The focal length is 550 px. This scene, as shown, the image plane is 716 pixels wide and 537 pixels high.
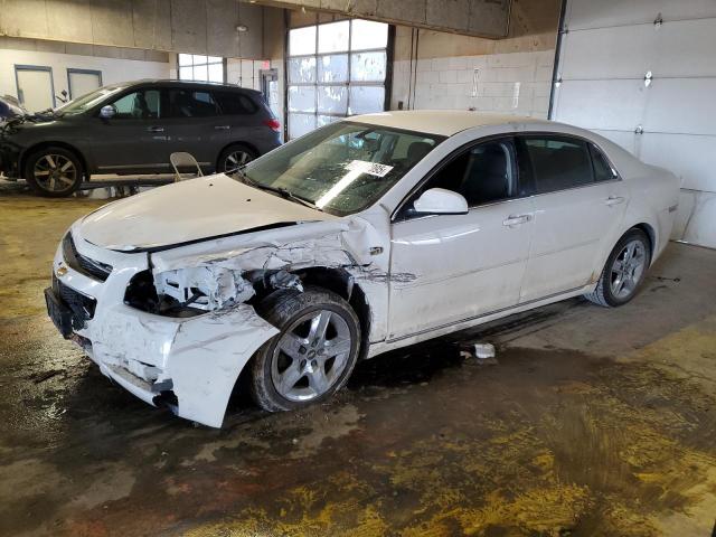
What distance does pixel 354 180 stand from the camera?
10.7 ft

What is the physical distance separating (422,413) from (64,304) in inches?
76.4

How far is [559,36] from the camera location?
8.48 m

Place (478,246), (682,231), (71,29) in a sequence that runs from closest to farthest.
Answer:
(478,246)
(682,231)
(71,29)

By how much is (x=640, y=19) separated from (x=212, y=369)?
25.5 feet

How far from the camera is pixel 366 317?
3.06 m

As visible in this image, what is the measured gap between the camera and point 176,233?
2648mm

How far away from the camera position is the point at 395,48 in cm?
1196

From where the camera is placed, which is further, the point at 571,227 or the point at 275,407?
the point at 571,227

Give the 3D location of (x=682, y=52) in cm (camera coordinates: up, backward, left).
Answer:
(279, -712, -418)

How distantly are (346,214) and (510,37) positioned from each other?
26.0ft

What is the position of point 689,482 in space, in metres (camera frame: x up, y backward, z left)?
(-0.99, -2.57, -1.54)

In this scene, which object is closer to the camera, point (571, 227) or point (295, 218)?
point (295, 218)

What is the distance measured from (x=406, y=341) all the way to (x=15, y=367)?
2.34 m

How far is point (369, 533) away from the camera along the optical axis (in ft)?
7.08

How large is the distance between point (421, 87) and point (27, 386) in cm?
992

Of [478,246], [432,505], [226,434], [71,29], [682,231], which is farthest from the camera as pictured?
[71,29]

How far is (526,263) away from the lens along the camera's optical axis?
11.9 ft

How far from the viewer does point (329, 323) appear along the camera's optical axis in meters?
2.95

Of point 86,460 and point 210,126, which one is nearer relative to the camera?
point 86,460

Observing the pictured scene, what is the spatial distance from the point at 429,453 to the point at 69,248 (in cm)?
216

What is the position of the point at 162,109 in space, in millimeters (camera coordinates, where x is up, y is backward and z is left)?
(2471, -8578, 3026)

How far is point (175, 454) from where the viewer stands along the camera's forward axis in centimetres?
257
